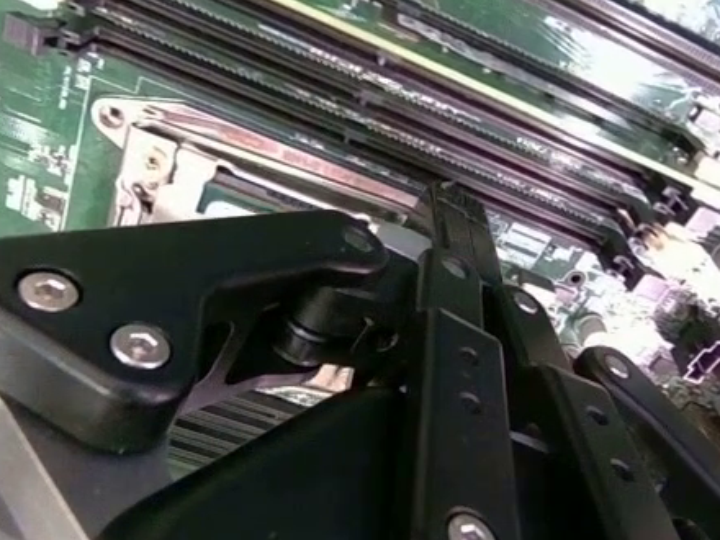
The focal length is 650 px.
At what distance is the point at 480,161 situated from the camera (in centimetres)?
15.5

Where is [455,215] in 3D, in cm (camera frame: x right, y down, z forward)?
(2.2, -1.2, 14.5)

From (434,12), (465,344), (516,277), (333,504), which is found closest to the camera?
(333,504)

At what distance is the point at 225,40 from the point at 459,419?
0.336ft

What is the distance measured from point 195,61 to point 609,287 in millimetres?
122

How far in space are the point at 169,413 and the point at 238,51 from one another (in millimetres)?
95

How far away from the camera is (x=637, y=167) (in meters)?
0.15

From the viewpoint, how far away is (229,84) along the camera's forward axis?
0.483 feet

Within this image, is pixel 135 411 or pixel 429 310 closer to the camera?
pixel 135 411

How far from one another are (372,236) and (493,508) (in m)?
0.06

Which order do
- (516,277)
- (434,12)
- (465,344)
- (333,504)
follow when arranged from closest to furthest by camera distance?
(333,504) < (465,344) < (434,12) < (516,277)

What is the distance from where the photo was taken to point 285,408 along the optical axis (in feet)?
0.68

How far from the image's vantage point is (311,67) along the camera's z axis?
0.14 m

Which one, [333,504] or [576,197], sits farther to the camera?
[576,197]

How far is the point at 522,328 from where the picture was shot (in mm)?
114

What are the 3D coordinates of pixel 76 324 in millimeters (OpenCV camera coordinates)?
(-31, 6, 73)

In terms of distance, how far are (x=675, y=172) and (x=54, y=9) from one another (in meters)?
0.13

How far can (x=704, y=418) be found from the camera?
0.636 feet

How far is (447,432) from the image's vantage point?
0.07 metres

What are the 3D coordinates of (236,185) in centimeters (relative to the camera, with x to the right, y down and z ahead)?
(-3.0, -2.1, 16.0)

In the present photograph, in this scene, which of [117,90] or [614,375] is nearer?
[614,375]

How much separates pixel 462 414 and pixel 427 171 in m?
0.09

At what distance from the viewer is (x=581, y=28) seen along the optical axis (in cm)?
13.8
